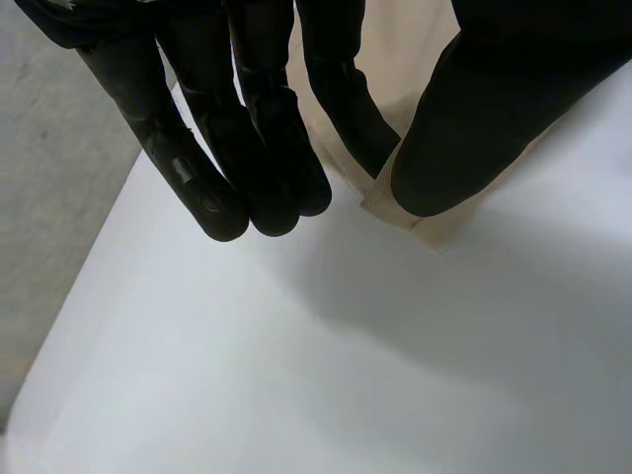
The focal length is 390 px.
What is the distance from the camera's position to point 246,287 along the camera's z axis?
23.3 centimetres

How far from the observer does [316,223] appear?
218mm

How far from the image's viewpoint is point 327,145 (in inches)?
9.32

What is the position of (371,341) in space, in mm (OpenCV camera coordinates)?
(23, 43, 164)

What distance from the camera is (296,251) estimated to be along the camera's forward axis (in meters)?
0.218

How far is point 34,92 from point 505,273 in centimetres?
48.3

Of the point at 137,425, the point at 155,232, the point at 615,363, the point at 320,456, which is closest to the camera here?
the point at 615,363

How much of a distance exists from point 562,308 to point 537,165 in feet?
0.187

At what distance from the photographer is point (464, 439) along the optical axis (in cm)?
12.8

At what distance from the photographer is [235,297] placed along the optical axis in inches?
9.33

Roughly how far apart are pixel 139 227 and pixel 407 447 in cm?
34.0

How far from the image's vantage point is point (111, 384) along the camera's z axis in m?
0.302

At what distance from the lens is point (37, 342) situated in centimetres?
46.4

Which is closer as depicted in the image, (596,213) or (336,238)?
(596,213)

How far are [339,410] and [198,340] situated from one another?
11.9cm

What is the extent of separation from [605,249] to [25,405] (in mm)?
540

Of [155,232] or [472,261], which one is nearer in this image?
[472,261]

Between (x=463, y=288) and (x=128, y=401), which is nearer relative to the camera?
(x=463, y=288)

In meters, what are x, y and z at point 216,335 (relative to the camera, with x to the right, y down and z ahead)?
(-0.061, 0.058, 0.235)

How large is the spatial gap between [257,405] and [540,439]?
0.126 metres

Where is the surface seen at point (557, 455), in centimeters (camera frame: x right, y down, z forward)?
(7.0, 6.3, 11.2)

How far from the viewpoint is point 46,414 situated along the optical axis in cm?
36.9

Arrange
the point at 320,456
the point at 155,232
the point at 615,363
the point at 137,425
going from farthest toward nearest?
the point at 155,232
the point at 137,425
the point at 320,456
the point at 615,363
